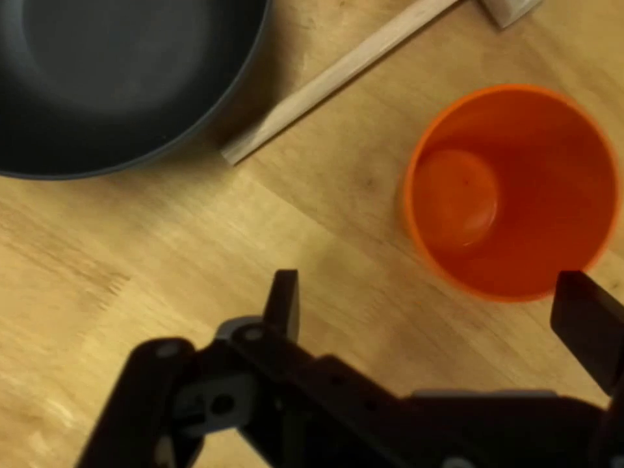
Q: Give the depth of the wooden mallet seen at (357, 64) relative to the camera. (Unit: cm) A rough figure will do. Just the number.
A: 23
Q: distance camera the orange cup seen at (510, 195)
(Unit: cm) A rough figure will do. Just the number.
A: 23
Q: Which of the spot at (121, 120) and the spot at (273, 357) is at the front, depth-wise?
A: spot at (273, 357)
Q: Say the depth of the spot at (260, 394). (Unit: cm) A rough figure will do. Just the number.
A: 11
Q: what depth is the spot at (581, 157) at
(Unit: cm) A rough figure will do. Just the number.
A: 18
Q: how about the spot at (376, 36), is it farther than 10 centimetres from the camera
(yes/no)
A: yes
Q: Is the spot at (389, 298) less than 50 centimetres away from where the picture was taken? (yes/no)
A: yes
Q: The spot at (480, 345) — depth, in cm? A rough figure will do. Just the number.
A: 25
